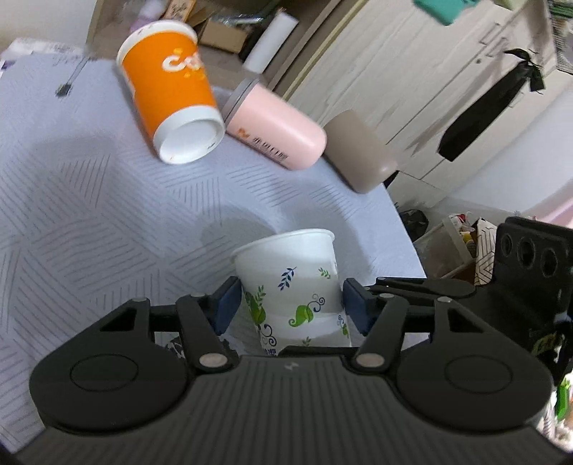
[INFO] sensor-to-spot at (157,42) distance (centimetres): 18.0
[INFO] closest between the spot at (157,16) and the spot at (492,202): spot at (157,16)
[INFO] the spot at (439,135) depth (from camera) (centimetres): 82.1
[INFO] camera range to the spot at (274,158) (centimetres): 28.6
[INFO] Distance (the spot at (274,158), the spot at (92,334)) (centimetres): 25.3
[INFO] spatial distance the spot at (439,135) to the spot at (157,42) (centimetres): 93.2
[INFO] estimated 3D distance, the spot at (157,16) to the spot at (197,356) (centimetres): 79.3
